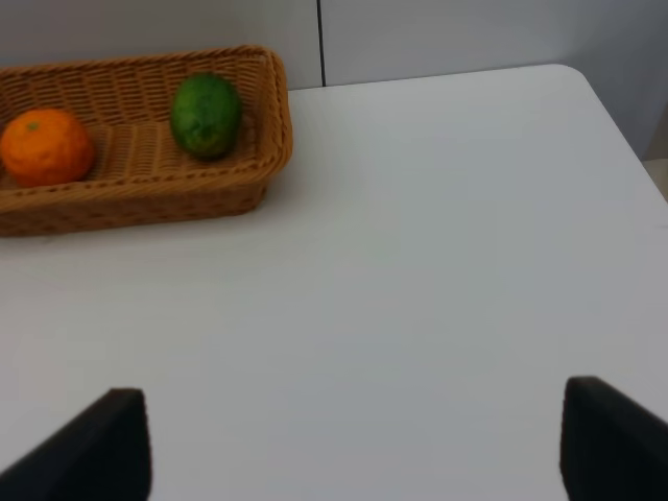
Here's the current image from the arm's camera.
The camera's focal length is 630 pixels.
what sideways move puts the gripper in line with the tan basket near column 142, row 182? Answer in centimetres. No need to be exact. Left by 14cm
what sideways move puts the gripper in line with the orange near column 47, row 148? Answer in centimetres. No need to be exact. Left by 22cm
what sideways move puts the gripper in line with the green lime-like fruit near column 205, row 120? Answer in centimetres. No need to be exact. Left by 10cm
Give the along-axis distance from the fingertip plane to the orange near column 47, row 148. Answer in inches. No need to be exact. 15in
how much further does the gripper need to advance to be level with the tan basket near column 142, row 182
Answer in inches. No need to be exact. 13in
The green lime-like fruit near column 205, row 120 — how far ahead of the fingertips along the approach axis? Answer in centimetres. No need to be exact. 39cm
